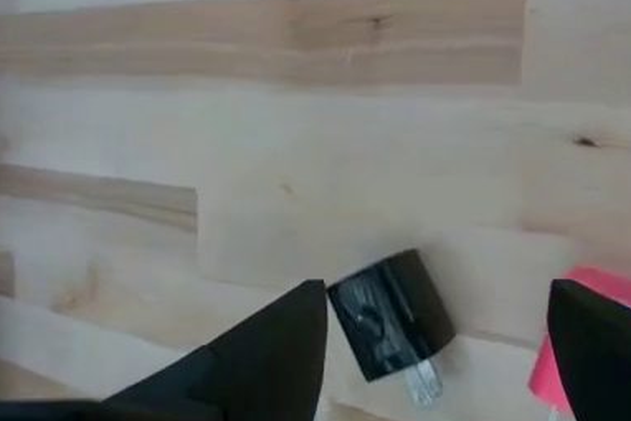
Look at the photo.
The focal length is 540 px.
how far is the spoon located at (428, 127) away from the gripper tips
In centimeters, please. Spoon not found
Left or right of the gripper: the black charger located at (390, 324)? Left
